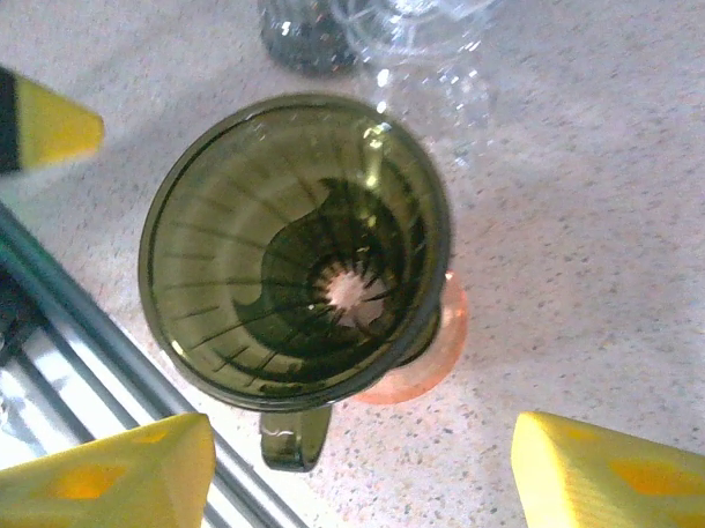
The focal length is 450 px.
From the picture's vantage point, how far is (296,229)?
19.5 centimetres

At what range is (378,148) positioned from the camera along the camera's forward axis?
15.6cm

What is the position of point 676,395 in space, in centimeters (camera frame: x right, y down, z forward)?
(18.1, 7.4, 24.8)

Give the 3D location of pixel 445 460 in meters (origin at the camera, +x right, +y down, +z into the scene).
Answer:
(0.055, 0.116, 0.264)

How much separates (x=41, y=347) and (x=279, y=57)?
0.291 meters

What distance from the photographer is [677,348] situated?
255mm

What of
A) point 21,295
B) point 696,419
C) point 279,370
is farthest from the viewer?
point 21,295

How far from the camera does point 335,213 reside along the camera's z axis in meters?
0.191

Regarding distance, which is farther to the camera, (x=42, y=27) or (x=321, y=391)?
(x=42, y=27)

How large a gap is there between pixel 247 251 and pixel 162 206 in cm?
4.0

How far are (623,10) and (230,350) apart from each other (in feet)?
1.191

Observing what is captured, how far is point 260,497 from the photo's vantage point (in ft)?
0.919

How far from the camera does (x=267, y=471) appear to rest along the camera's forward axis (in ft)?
0.929

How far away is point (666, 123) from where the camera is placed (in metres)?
0.295

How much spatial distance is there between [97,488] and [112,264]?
32.3 cm

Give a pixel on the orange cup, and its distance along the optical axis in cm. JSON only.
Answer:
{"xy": [440, 366], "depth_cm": 26.2}

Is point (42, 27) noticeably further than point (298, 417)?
Yes

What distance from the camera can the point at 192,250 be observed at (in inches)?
6.48
